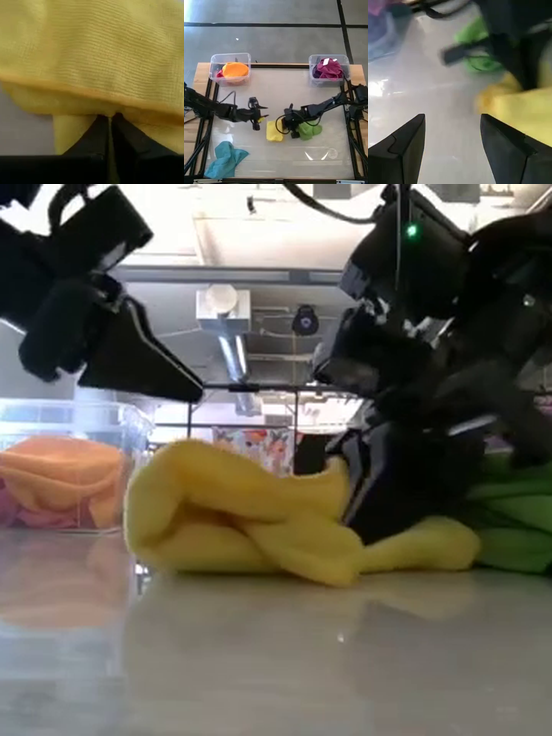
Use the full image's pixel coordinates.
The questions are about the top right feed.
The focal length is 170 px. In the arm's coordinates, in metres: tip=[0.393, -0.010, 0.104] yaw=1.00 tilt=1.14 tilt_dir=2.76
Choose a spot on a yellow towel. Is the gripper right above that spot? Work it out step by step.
Yellow towel: pixel (551, 113)
Where the gripper would land: (488, 174)
Gap right in the picture ≈ 0.082 m
Gap up in the picture ≈ 0.044 m
Picture right, in the arm's axes = (cos(yaw), sin(yaw)) = (cos(1.00), sin(1.00)) = (0.540, 0.841)
Picture up, in the arm's axes = (-sin(yaw), cos(yaw)) = (-0.841, 0.540)
Move = gap right × picture right + gap up × picture up = 0.082 × (0.540, 0.841) + 0.044 × (-0.841, 0.540) = (0.007, 0.093) m
Target = tip + move = (0.393, -0.010) + (0.007, 0.093) = (0.400, 0.083) m
Length of the move = √(0.007² + 0.093²) = 0.093 m
Lined up (within 0.02 m)? 0.093 ≥ 0.02, so no
